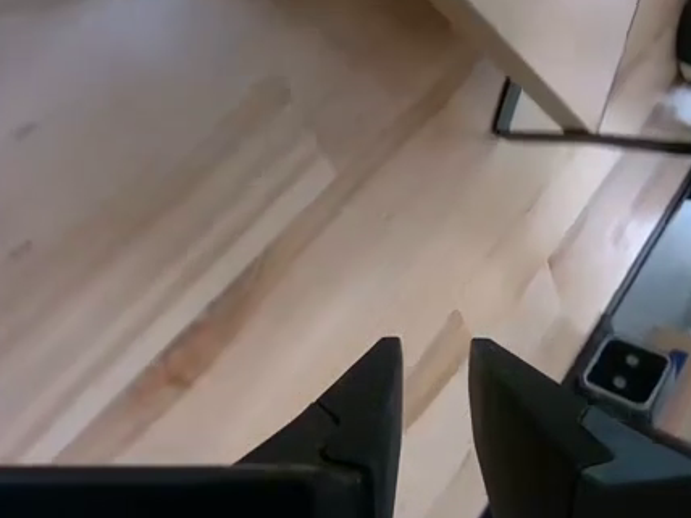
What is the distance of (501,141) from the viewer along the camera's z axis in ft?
0.793

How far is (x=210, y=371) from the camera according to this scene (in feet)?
0.562

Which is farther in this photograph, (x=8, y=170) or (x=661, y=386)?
(x=661, y=386)

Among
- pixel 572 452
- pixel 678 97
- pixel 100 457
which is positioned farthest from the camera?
pixel 678 97

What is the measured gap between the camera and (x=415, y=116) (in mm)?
204

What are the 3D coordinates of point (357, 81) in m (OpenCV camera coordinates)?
(0.005, -0.061, 0.183)

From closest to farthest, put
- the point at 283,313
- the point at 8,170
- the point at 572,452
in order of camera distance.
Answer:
the point at 572,452 < the point at 8,170 < the point at 283,313

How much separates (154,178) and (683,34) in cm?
36.3

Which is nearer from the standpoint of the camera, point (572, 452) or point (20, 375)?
point (572, 452)

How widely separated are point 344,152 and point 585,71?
95mm

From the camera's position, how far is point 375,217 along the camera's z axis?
20.2cm

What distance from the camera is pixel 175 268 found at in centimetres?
15.7

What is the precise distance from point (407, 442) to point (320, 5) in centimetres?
18.9

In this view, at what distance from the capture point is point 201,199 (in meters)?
0.157

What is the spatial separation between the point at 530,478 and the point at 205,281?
0.119 metres

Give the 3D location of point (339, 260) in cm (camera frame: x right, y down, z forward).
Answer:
(-0.2, 0.1, 19.5)

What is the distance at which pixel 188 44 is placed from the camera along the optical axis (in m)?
0.146

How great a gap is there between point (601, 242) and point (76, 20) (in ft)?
1.030

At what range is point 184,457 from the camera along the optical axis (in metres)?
0.173

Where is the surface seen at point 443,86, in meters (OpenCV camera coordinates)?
(0.040, -0.070, 0.210)

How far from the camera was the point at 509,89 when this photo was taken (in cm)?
23.3

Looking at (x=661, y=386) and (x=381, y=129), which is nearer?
(x=381, y=129)

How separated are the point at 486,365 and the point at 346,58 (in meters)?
0.128
